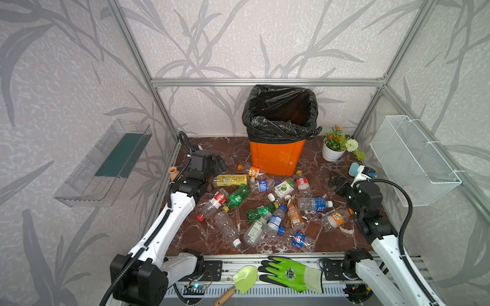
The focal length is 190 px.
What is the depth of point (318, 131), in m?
0.767
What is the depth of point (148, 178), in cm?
98.8
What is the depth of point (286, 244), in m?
0.816
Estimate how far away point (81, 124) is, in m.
0.609
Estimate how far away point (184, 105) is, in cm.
108.8
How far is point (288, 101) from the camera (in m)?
0.946
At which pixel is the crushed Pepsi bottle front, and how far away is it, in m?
(302, 241), 0.773 m
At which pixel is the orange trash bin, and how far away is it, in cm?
(275, 159), 105.9 cm
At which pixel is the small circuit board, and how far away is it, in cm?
(200, 288), 71.0 cm
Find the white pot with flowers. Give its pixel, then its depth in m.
(335, 142), 1.005 m
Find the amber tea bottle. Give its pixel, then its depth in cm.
(295, 219), 82.7 cm
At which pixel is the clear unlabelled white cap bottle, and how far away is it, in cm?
(226, 225), 81.6 cm
